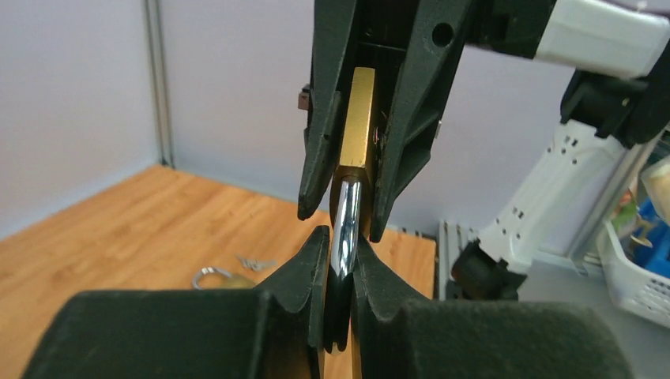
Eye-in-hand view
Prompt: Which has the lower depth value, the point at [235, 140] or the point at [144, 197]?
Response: the point at [144, 197]

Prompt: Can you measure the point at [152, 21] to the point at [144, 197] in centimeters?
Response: about 38.8 centimeters

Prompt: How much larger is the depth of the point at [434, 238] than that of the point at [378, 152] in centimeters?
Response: about 66.6 centimeters

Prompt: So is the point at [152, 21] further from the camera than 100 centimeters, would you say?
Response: no

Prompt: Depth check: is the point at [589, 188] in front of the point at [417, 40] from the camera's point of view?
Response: no

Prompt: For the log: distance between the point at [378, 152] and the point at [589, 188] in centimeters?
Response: about 73.6 centimeters

